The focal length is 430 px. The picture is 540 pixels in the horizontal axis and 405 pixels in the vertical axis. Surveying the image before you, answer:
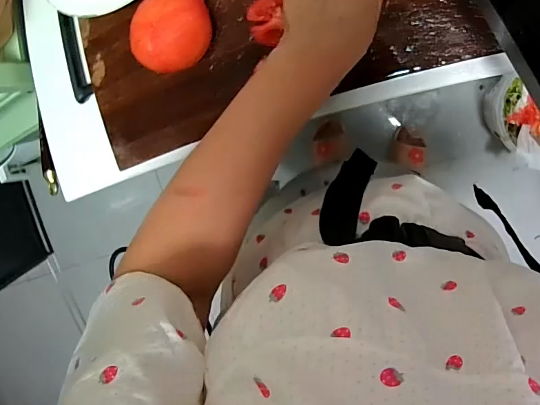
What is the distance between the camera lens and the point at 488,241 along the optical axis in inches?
13.01

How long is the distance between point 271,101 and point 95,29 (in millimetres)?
243

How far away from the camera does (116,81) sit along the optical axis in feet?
1.297

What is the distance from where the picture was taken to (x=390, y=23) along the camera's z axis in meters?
0.335

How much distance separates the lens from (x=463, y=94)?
1055mm

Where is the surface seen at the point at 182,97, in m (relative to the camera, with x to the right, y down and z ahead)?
(-0.086, -0.097, 0.386)

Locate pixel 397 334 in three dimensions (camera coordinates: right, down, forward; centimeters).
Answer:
(5.7, 6.1, 18.1)

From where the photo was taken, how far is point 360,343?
0.567 ft

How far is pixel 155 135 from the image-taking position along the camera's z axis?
0.403 m

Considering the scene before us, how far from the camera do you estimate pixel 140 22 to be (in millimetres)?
324

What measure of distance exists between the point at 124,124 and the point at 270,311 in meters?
0.283

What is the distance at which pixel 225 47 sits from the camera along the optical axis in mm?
370

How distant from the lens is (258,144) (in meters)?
0.274

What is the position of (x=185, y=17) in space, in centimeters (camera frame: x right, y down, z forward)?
(-7.6, -15.0, 32.4)
